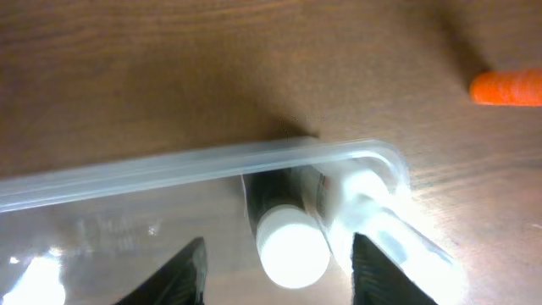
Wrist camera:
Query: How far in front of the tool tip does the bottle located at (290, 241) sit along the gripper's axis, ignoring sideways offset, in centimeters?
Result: 2.0 centimeters
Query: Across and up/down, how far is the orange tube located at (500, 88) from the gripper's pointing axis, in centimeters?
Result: 17.9 centimeters right, then 2.8 centimeters up
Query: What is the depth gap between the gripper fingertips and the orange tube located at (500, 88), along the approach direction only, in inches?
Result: 5.6 inches
